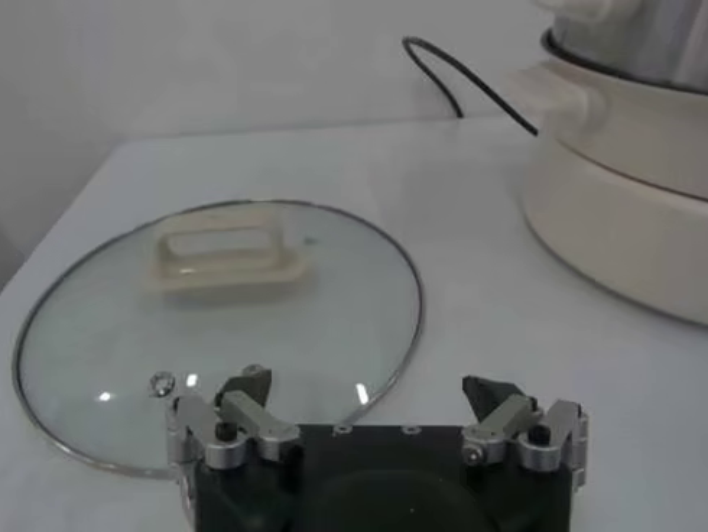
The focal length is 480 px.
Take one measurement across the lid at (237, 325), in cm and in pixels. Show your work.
Actual span ≈ 27.2 cm
Edges: (18, 390), (416, 274)
Apparent span = sqrt((416 - 18)^2 + (390 - 274)^2) = 415 px
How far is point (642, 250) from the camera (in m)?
0.303
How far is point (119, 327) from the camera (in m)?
0.324
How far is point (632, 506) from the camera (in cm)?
22.1
